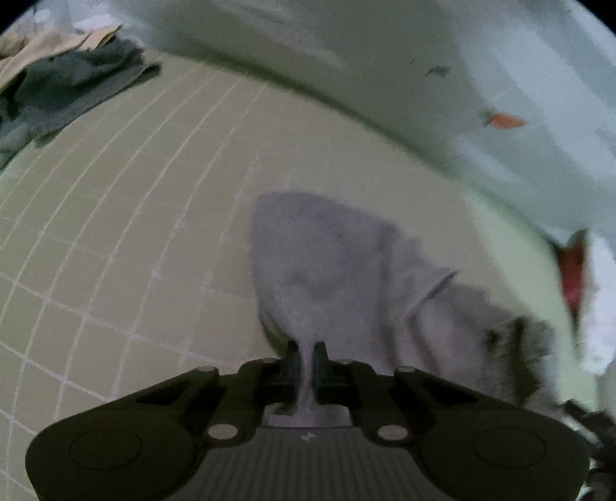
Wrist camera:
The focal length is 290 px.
(1) Does the surface at x=514, y=246 fall at a range of less than 300 millimetres from the camera? (yes/no)
Solution: No.
(2) Does the surface at x=172, y=221 fall at a range of less than 500 millimetres from the camera? (yes/no)
Solution: Yes.
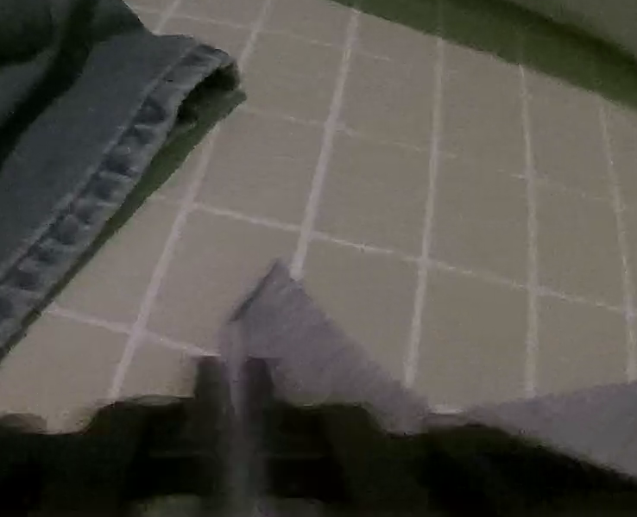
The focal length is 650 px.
(3) Does the surface at x=148, y=63 fall at a range of less than 100 millimetres from the camera? (yes/no)
Solution: No.
(4) Does the surface at x=231, y=5 fall at a range of less than 530 millimetres from the camera? (yes/no)
Solution: Yes.
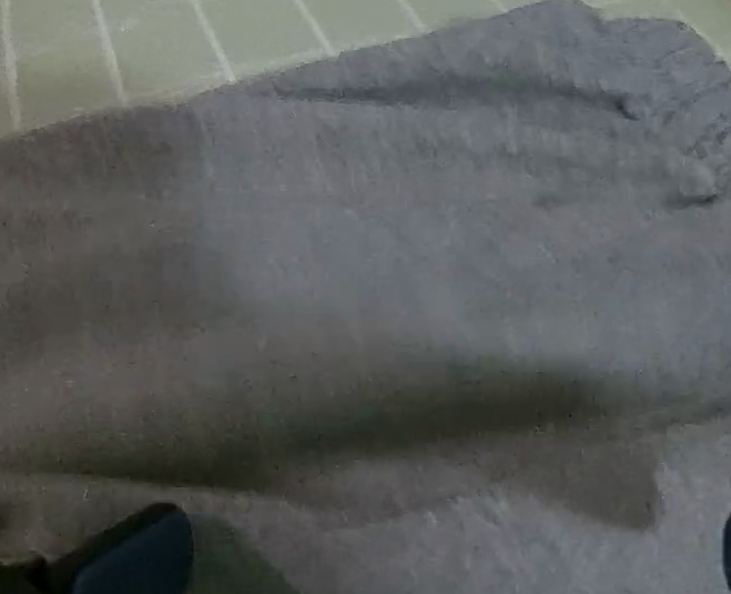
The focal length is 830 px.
(5) Does the surface at x=357, y=39 fall at a range of less than 700 millimetres from the camera? (yes/no)
Solution: Yes.
(6) Does the surface at x=230, y=369 fall at a range of less than 130 millimetres from the camera? (yes/no)
Solution: No.
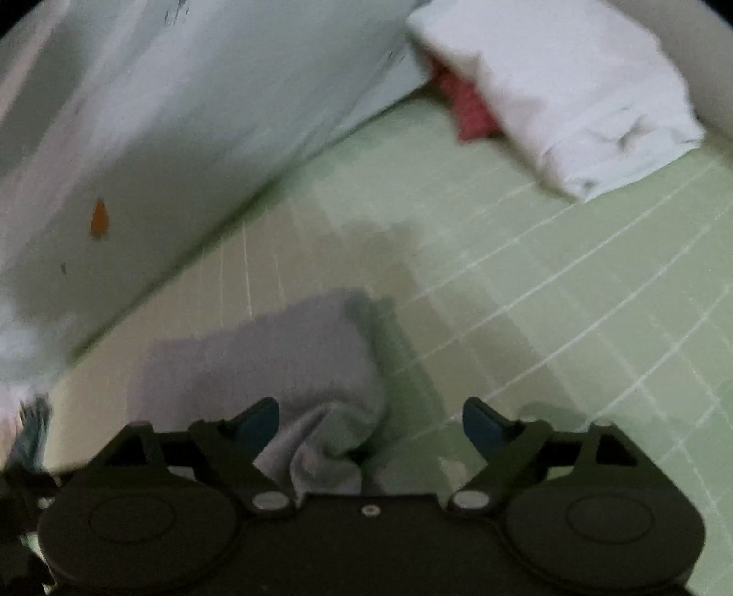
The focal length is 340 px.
(7) Does the surface at x=464, y=173 fall at a range of less than 200 millimetres from the camera? (yes/no)
Solution: No.
(8) Does the surface at x=491, y=314 fall at a range of less than 100 millimetres from the camera? (yes/no)
Solution: No.
